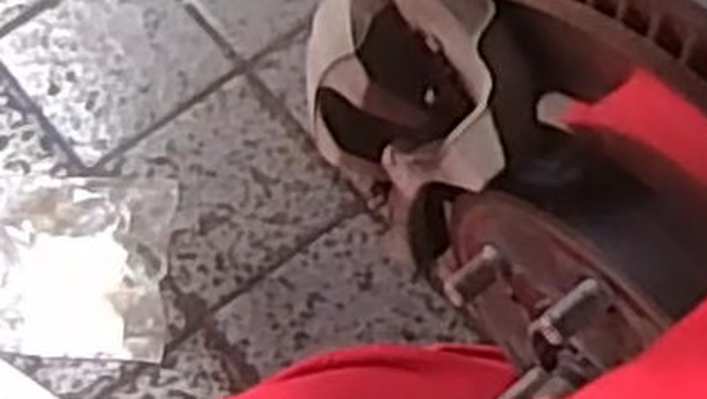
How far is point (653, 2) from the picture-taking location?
1.268 ft

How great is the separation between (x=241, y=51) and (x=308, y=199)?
5.60 inches

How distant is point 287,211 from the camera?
98.7cm

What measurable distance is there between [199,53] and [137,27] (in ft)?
0.18

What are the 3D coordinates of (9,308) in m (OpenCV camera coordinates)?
(-0.248, 0.079, 0.939)

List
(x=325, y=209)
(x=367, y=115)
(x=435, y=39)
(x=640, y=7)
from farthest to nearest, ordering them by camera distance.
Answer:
(x=325, y=209)
(x=367, y=115)
(x=435, y=39)
(x=640, y=7)

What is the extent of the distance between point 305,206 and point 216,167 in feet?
0.25

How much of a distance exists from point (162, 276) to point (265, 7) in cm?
24.7

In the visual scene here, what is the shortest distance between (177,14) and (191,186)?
0.16 metres

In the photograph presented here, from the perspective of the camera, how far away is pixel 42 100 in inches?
40.05

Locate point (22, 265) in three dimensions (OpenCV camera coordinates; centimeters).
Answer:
(-24.1, 4.8, 94.9)

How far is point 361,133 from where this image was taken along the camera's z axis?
51.0cm

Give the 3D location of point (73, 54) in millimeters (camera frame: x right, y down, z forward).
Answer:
(-223, -115, 1036)

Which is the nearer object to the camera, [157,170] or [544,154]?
[544,154]

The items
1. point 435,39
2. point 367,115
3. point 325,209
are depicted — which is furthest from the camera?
point 325,209

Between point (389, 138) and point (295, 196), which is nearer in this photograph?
point (389, 138)

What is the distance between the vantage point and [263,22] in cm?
105.7

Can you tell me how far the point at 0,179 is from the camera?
0.99m

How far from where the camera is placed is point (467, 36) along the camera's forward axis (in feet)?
1.34

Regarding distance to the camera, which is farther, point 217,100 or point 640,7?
point 217,100

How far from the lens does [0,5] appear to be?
3.444 ft

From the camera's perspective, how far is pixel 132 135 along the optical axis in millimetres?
1010

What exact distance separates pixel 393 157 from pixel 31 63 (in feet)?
2.00
